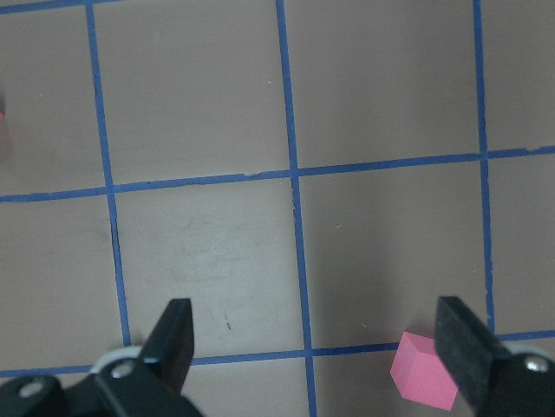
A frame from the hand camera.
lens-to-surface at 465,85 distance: 50cm.
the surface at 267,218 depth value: 52cm.
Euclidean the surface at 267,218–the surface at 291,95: 16cm.
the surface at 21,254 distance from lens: 53cm.
